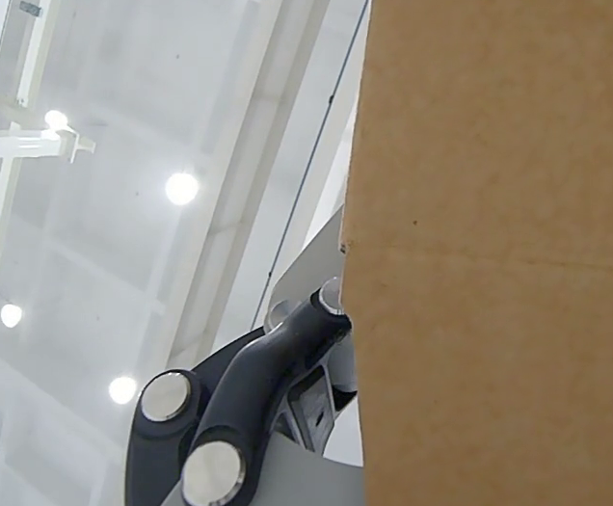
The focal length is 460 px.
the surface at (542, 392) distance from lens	5 cm.
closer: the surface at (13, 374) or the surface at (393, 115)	The surface at (393, 115).
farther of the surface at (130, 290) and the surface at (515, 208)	The surface at (130, 290).
